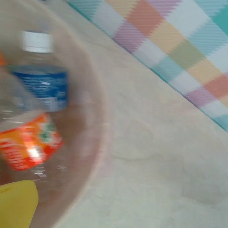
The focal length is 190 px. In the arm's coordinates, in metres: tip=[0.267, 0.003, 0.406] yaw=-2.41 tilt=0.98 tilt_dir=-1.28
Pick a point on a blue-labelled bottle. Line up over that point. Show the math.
Blue-labelled bottle: at (41, 82)
Spot straight below the gripper: (72, 193)
Offset right in the image ≈ -0.041 m
Offset up in the image ≈ 0.116 m
Image right, in the arm's axes = (cos(yaw), sin(yaw)) = (cos(-2.41), sin(-2.41)) = (-0.744, -0.668)
Image up, in the arm's axes = (-sin(yaw), cos(yaw)) = (0.668, -0.744)
Move = offset right × image right + offset up × image up = -0.041 × (-0.744, -0.668) + 0.116 × (0.668, -0.744) = (0.108, -0.059) m
Goal = tip + move = (0.267, 0.003) + (0.108, -0.059) = (0.375, -0.056) m
Length of the move = √(0.108² + (-0.059)²) = 0.123 m
Already lined up (within 0.02 m)? 0.123 ≥ 0.02, so no
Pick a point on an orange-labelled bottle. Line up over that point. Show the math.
Orange-labelled bottle: at (19, 133)
Spot straight below the gripper: (72, 193)
Offset right in the image ≈ -0.051 m
Offset up in the image ≈ 0.050 m
Image right, in the arm's axes = (cos(yaw), sin(yaw)) = (cos(-2.41), sin(-2.41)) = (-0.744, -0.668)
Image up, in the arm's axes = (-sin(yaw), cos(yaw)) = (0.668, -0.744)
Move = offset right × image right + offset up × image up = -0.051 × (-0.744, -0.668) + 0.050 × (0.668, -0.744) = (0.071, -0.003) m
Goal = tip + move = (0.267, 0.003) + (0.071, -0.003) = (0.338, 0.000) m
Length of the move = √(0.071² + (-0.003)²) = 0.071 m
Already lined up (within 0.02 m)? 0.071 ≥ 0.02, so no
